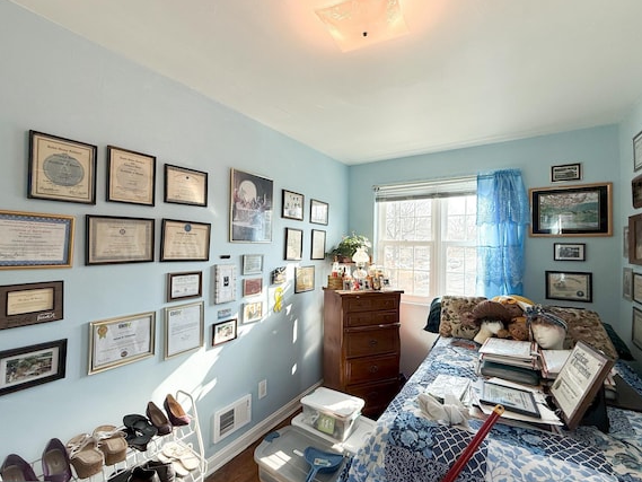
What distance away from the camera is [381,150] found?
2.97m

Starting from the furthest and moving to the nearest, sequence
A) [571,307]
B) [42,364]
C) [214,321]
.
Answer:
[571,307]
[214,321]
[42,364]

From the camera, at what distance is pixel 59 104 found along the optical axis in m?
1.29

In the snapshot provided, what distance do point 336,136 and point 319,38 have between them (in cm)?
123

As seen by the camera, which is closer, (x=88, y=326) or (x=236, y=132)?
(x=88, y=326)

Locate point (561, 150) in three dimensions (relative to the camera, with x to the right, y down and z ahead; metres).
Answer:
(2.04, -0.77, 2.42)

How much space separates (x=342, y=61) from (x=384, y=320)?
83.0 inches

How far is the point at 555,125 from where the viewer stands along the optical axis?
2295 mm

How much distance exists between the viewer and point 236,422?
2.08 metres

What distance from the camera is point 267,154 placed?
2.38 meters

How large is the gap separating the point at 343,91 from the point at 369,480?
1.99 metres

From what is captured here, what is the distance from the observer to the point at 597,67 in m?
1.54

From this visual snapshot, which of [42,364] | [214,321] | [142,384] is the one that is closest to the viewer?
[42,364]

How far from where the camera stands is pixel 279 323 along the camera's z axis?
2.51 meters

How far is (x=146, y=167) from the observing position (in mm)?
1589

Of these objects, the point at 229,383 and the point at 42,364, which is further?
the point at 229,383

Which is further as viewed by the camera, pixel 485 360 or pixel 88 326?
pixel 485 360

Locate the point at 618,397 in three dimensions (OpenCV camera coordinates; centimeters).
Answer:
(143, 75, 137)

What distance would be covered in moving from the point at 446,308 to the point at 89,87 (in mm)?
2740

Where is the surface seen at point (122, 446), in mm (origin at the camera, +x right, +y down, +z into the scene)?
(-817, 845, 1201)

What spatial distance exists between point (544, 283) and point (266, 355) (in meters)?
2.43

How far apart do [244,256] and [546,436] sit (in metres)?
1.90

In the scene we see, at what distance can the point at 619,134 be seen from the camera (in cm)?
221
